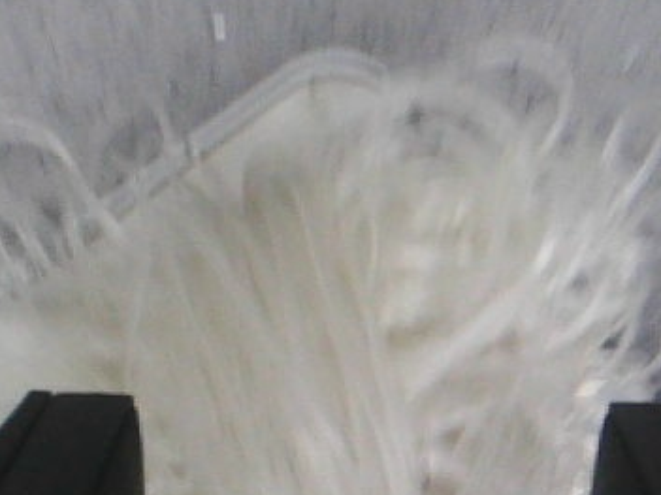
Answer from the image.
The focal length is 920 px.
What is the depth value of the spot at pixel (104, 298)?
Looks like 22.8 centimeters.

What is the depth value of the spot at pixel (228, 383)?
Looks like 22.4 centimeters.

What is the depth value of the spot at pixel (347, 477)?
Looks like 21.8 centimeters.

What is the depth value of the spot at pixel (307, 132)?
Looks like 24.0 centimeters.

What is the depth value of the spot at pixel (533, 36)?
Looks like 29.2 centimeters.

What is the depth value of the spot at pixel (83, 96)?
Looks like 27.8 centimeters.

